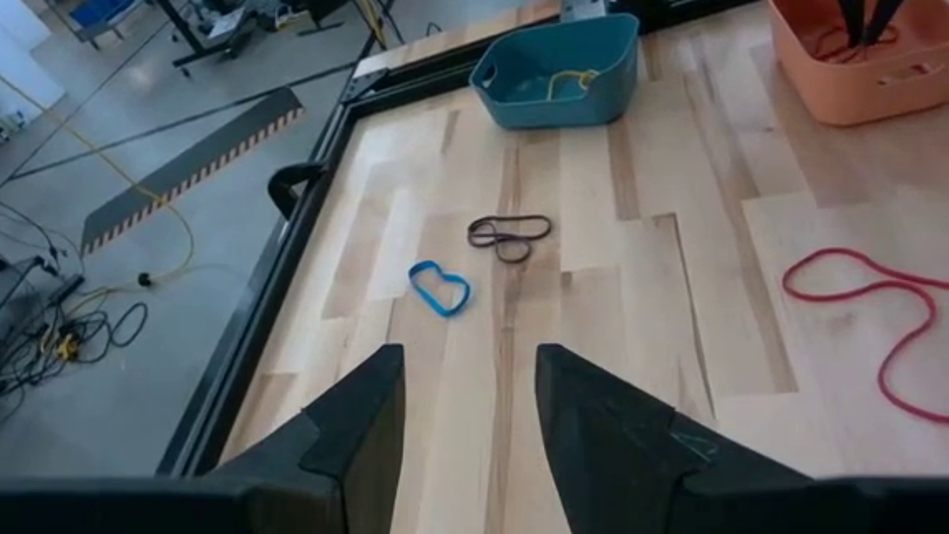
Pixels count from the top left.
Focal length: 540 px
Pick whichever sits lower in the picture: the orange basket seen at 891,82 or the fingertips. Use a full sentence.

The fingertips are lower in the picture.

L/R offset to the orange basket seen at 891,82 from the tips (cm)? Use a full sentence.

The sideways correction needed to align the end effector with the orange basket seen at 891,82 is 30cm right.

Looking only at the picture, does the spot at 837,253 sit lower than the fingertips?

No.

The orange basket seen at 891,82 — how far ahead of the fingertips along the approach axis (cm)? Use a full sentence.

Depth-wise, along the approach, the orange basket seen at 891,82 lies in front of the fingers by 28cm.

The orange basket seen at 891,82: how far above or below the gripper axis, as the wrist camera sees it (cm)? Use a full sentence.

In the wrist view, the vertical jog that puts the tool tip in line with the orange basket seen at 891,82 is 5cm up.

